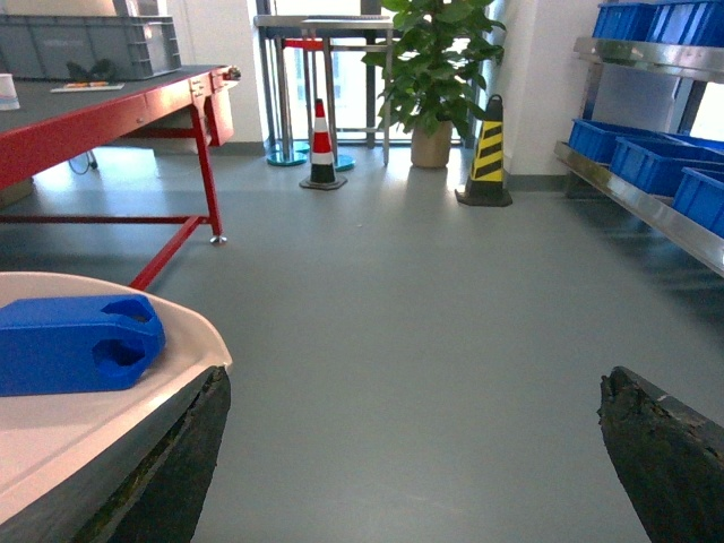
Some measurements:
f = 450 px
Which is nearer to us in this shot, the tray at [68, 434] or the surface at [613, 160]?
That's the tray at [68, 434].
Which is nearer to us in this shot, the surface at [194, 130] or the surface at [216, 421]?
That's the surface at [216, 421].
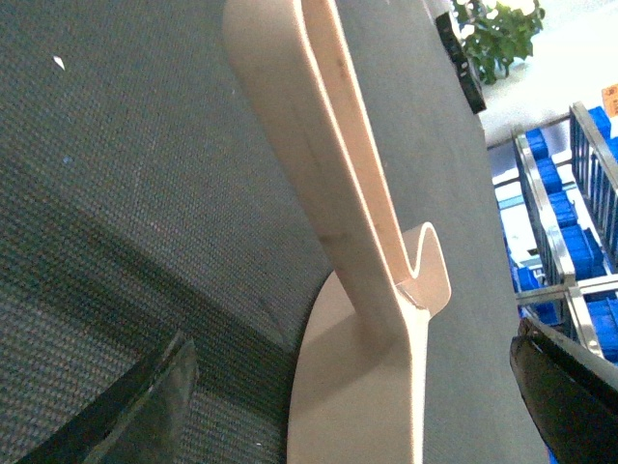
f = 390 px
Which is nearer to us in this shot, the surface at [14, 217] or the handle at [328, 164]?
That's the handle at [328, 164].
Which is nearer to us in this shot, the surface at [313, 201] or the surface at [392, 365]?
That's the surface at [313, 201].
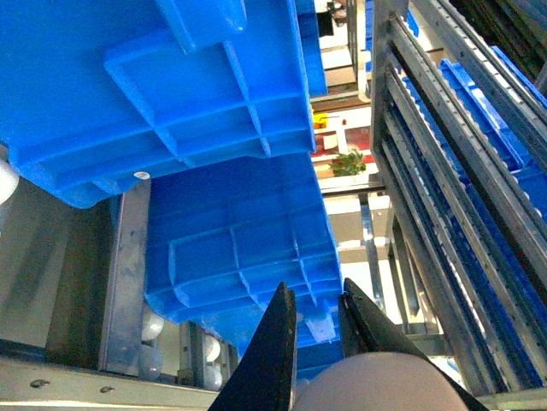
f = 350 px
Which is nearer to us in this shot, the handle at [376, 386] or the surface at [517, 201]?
That's the handle at [376, 386].
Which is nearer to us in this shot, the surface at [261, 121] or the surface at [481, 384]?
That's the surface at [261, 121].
